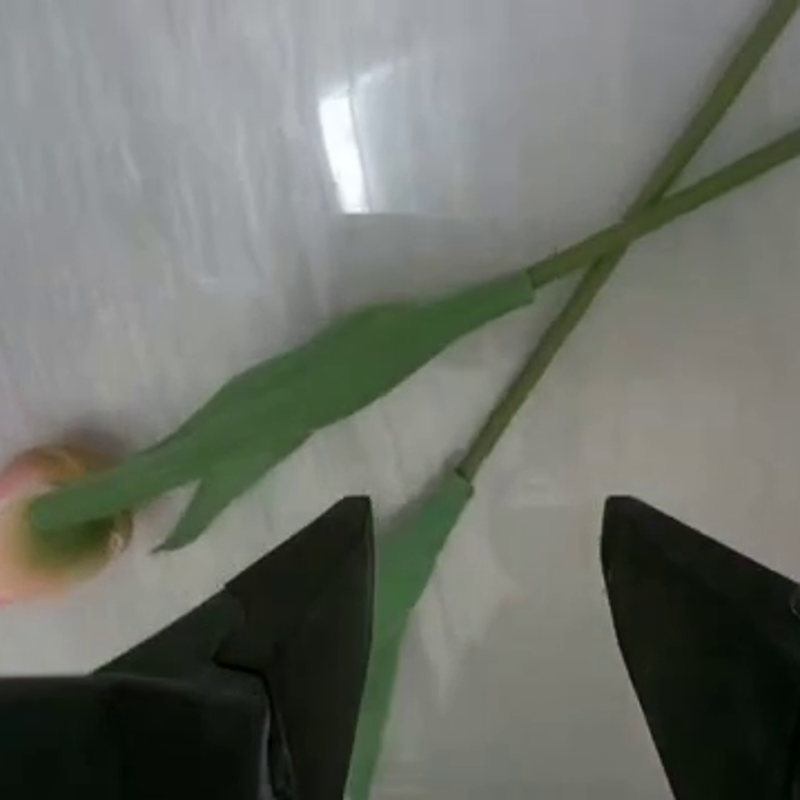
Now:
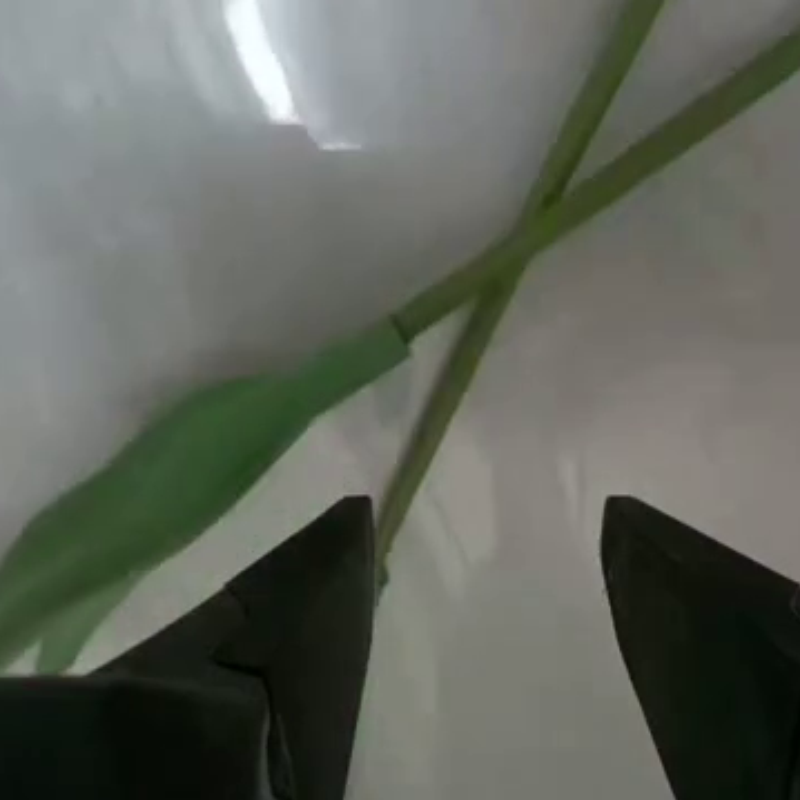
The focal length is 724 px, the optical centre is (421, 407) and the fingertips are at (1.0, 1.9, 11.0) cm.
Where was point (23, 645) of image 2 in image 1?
[189, 478]
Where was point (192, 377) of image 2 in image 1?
[361, 296]
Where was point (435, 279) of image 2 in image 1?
[559, 249]
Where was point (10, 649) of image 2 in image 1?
[179, 479]
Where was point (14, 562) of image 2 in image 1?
[202, 415]
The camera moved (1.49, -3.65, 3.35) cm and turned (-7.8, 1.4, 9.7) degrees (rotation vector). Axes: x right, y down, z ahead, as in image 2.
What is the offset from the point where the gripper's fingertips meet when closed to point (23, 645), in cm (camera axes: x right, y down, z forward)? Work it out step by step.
Same point in image 1: (189, 478)
Lens distortion: small
With the camera's turn undone = (189, 478) rotated by (7.8, -1.4, -9.7) degrees = (178, 419)
Shift in y = 419 − 645 = -226 px
Pixels from centre = 419 − 407 = 12 px
Depth = (focal length × move down − pixels from centre × move ahead) ÷ shift = (724 × (-3.65) − 12 × 3.35) ÷ (-226) = (-2642.6 − 40.2) ÷ (-226) = -2682.8 ÷ (-226) = 11.9 cm
Right of the camera = (x − centre x) × depth ÷ focal length = (23 − 421) × 11.9 ÷ 724 = -6.5 cm
Down from the camera = (y − centre y) × depth ÷ focal length = (645 − 407) × 11.9 ÷ 724 = 3.9 cm
Offset = (right, down, depth) − fingertips = (-6.5, 3.9, 11.9) − (1.0, 1.9, 11.0) = (-7.5, 2.0, 0.9) cm
If I closed now, would that point be between the fingertips? no
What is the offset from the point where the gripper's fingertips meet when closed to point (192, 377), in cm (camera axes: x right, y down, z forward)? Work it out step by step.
Same point in image 1: (361, 296)
Lens distortion: small
With the camera's turn undone = (361, 296) rotated by (7.8, -1.4, -9.7) degrees = (314, 206)
Shift in y = 206 − 377 = -171 px
Pixels from centre = 206 − 407 = -201 px
Depth = (focal length × move down − pixels from centre × move ahead) ÷ shift = (724 × (-3.65) − (-201) × 3.35) ÷ (-171) = (-2642.6 − (-673.35)) ÷ (-171) = -1969.25 ÷ (-171) = 11.5 cm
Right of the camera = (x − centre x) × depth ÷ focal length = (192 − 421) × 11.5 ÷ 724 = -3.6 cm
Down from the camera = (y − centre y) × depth ÷ focal length = (377 − 407) × 11.5 ÷ 724 = -0.5 cm
Offset = (right, down, depth) − fingertips = (-3.6, -0.5, 11.5) − (1.0, 1.9, 11.0) = (-4.6, -2.4, 0.5) cm
If I closed now, would that point be between the fingertips? no
